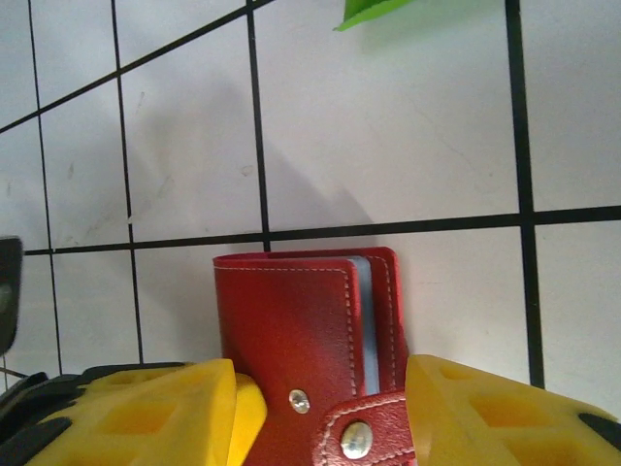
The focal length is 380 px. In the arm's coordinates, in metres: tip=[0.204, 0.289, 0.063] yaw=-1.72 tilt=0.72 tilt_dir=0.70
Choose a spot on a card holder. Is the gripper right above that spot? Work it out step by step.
Card holder: pixel (289, 306)
Going straight down, the gripper lands at: (382, 339)
Error right in the picture ≈ -0.031 m
Error up in the picture ≈ 0.010 m
Picture right, in the arm's axes = (cos(yaw), sin(yaw)) = (cos(-1.72), sin(-1.72)) = (-0.149, -0.989)
Picture up, in the arm's axes = (-sin(yaw), cos(yaw)) = (0.989, -0.149)
Move = error right * picture right + error up * picture up = -0.031 * (-0.149, -0.989) + 0.010 * (0.989, -0.149) = (0.015, 0.029) m
New position = tip + move = (0.204, 0.289) + (0.015, 0.029) = (0.219, 0.318) m
Length of the move = sqrt(0.015^2 + 0.029^2) = 0.033 m
Lined up (within 0.02 m)? 0.033 >= 0.02, so no
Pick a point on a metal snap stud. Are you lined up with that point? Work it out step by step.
Metal snap stud: pixel (356, 441)
Going straight down, the gripper lands at: (382, 339)
Error right in the picture ≈ -0.003 m
Error up in the picture ≈ -0.029 m
Picture right, in the arm's axes = (cos(yaw), sin(yaw)) = (cos(-1.72), sin(-1.72)) = (-0.149, -0.989)
Picture up, in the arm's axes = (-sin(yaw), cos(yaw)) = (0.989, -0.149)
Move = error right * picture right + error up * picture up = -0.003 * (-0.149, -0.989) + (-0.029) * (0.989, -0.149) = (-0.028, 0.007) m
New position = tip + move = (0.204, 0.289) + (-0.028, 0.007) = (0.176, 0.296) m
Length of the move = sqrt((-0.028)^2 + 0.007^2) = 0.029 m
Lined up (within 0.02 m)? 0.029 >= 0.02, so no
